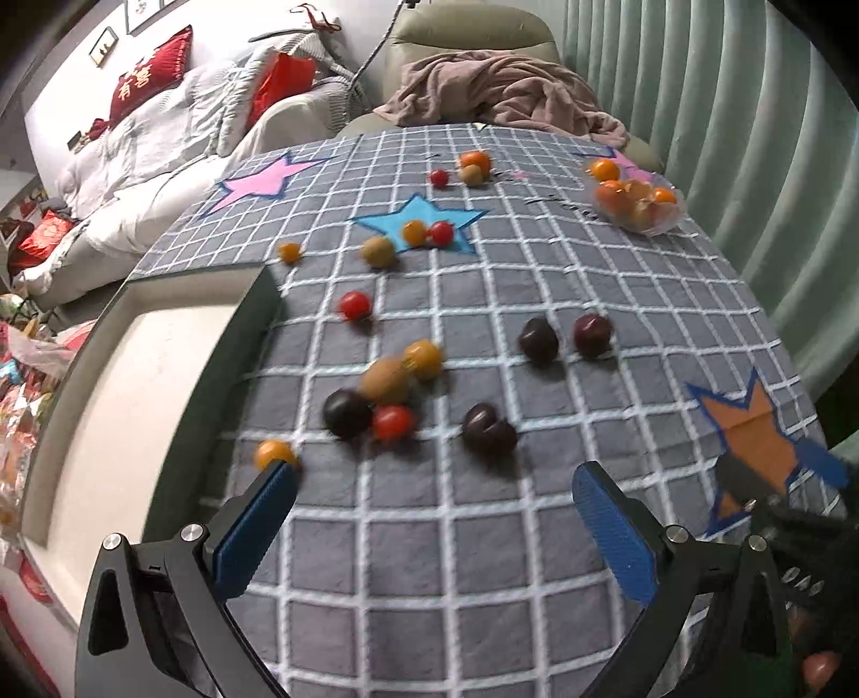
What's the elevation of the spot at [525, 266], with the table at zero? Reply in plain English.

Measured up from the table, the spot at [525, 266] is at 0.0in.

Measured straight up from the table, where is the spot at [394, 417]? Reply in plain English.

Relative to the table, the height of the spot at [394, 417] is 0.6in.

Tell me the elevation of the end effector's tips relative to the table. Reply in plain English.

The fingertips are 1.2in off the table.

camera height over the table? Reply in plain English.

The camera is 6.1in above the table.

